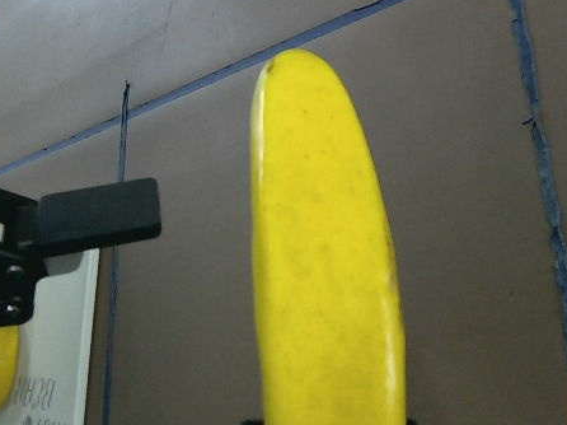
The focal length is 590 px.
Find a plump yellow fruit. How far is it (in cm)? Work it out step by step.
Position in the image: (331, 337)
Opposite edges: (253, 256), (390, 243)
Size in pixels = sqrt((390 - 253)**2 + (256 - 243)**2) = 138 px
Real size ~ 2.8 cm
Depth = focal length * real size / size in pixels = 590 * 2.8 / 138 = 12.0 cm
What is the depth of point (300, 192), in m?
0.123
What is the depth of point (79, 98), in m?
0.682
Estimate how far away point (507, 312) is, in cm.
31.1
